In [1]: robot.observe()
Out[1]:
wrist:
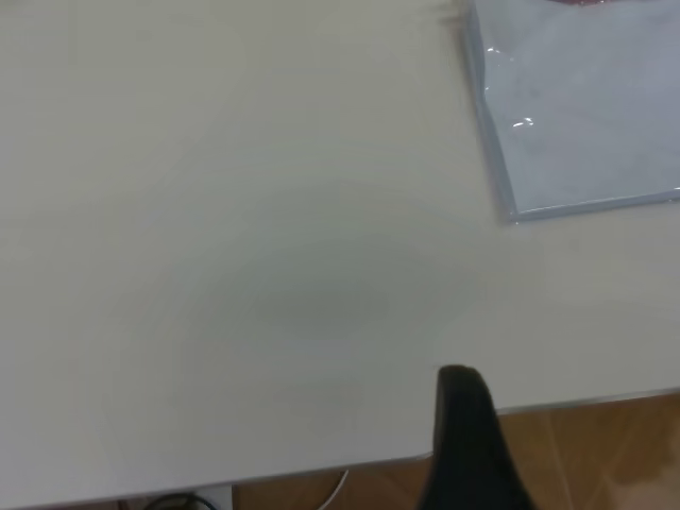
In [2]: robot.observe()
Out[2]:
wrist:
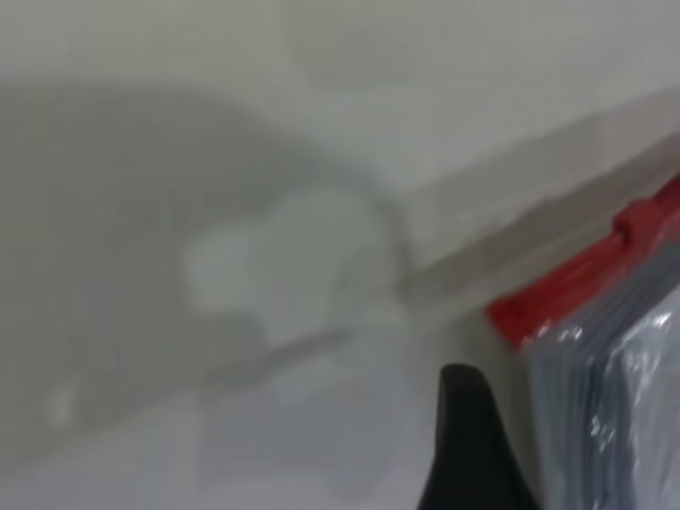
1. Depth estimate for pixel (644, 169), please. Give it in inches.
around 8.5 inches
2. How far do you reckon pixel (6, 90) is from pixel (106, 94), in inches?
around 0.7 inches
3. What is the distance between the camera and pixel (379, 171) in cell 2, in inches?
around 6.7 inches
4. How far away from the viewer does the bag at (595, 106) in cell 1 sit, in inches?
around 23.1 inches
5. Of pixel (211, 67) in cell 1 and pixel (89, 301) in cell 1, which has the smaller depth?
pixel (89, 301) in cell 1
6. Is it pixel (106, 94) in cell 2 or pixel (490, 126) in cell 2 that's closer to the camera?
pixel (106, 94) in cell 2
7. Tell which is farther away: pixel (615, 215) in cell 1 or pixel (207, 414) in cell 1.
pixel (615, 215) in cell 1
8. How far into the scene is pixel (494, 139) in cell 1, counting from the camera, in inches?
around 22.6 inches
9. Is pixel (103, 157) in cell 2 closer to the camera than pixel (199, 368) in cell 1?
yes
